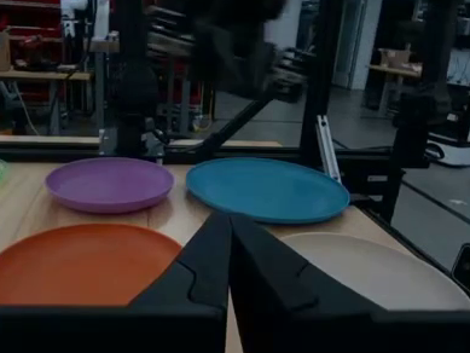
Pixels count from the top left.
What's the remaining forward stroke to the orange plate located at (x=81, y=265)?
10.6 in
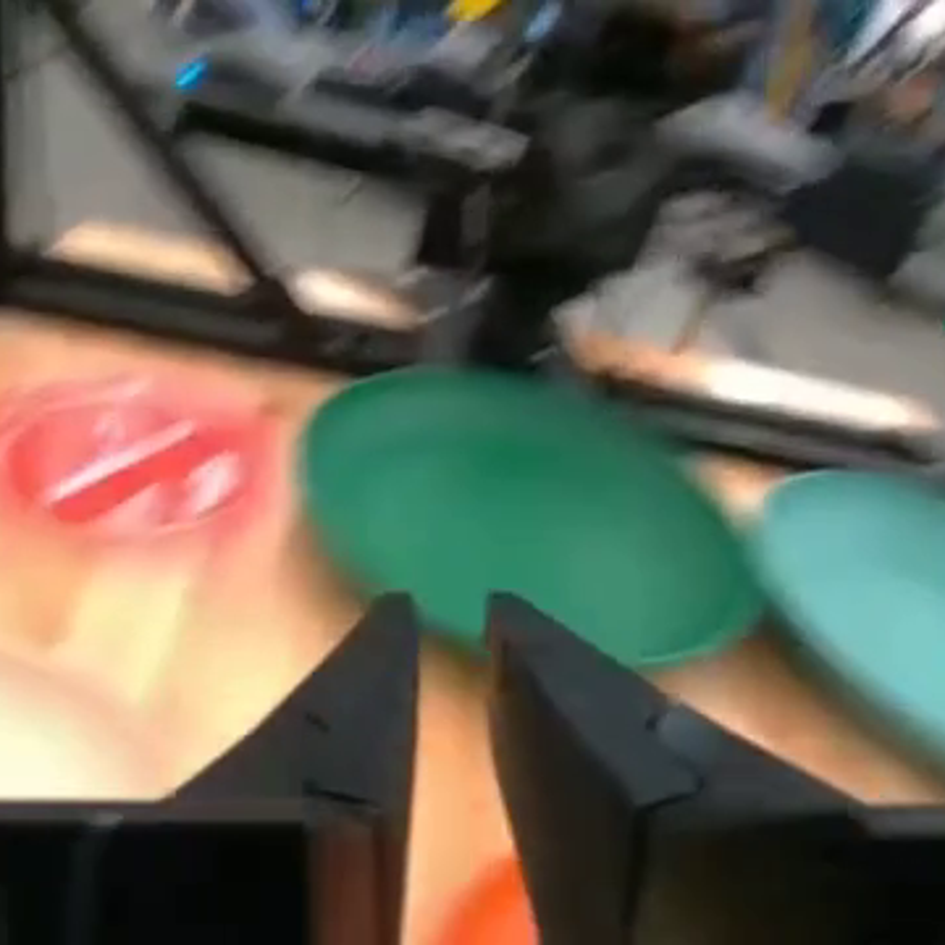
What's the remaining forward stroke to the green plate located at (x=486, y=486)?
14.8 in
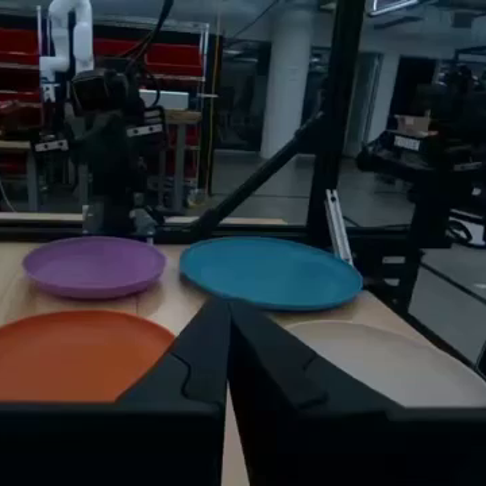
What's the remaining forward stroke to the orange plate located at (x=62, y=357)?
10.6 in
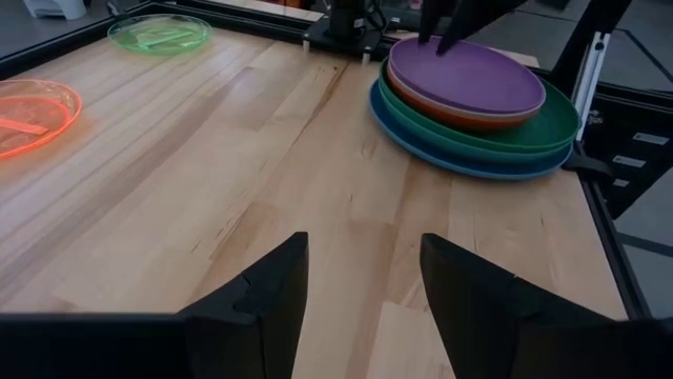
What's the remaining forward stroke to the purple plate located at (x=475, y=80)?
13.9 in
